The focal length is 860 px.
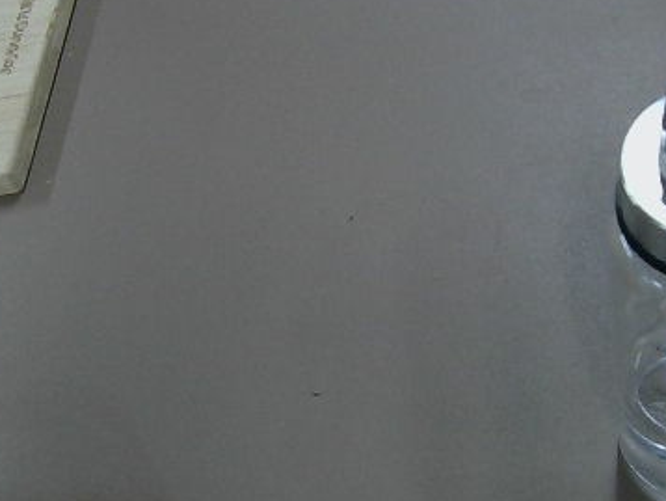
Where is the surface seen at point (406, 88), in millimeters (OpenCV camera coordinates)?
(40, -87, 468)

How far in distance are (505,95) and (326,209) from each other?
0.356 ft

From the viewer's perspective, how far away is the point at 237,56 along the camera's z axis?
0.524 m

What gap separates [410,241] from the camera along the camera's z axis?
41.4 cm

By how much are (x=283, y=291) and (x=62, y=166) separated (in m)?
0.181

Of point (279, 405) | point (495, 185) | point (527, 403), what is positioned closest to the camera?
point (527, 403)

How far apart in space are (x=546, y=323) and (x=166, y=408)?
0.180m

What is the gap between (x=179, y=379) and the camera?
0.411m

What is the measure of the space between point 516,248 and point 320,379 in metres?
0.107

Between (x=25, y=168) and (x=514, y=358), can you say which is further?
(x=25, y=168)

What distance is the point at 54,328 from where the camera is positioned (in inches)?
17.82

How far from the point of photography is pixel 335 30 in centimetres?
51.0

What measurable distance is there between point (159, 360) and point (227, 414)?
0.168 feet

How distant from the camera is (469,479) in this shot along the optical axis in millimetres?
341

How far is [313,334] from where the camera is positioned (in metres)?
0.401

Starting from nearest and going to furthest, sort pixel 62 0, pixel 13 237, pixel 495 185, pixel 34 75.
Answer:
1. pixel 495 185
2. pixel 13 237
3. pixel 34 75
4. pixel 62 0

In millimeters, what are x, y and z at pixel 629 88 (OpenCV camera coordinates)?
(145, -79, 422)

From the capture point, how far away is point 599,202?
39.3 centimetres

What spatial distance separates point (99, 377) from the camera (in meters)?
0.426

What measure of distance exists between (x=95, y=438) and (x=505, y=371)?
19.5cm

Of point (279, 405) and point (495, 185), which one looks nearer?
point (279, 405)

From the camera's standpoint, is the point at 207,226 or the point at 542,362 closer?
the point at 542,362

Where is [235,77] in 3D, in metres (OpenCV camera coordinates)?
(-0.057, -0.101, 0.515)
